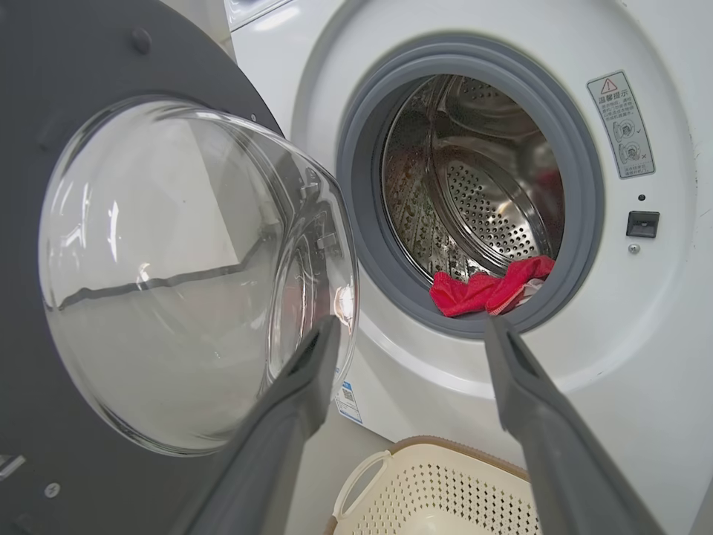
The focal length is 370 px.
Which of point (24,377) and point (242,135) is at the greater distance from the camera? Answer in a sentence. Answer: Ranking point (24,377) and point (242,135) by depth, the farther comes out as point (242,135).
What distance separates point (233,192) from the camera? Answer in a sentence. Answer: The distance between the lens and point (233,192) is 296mm.
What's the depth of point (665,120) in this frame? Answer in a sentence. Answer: In this image, the depth of point (665,120) is roughly 229mm.
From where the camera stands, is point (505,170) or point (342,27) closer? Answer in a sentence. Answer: Of point (505,170) and point (342,27), the one in front from the camera's view is point (342,27).
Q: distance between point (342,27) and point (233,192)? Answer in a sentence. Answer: The estimated distance from point (233,192) to point (342,27) is 232mm.
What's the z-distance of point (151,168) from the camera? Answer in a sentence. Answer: The distance from the camera to point (151,168) is 250mm.
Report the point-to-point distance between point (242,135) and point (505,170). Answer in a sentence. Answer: A string stretched from point (242,135) to point (505,170) would measure 500mm.
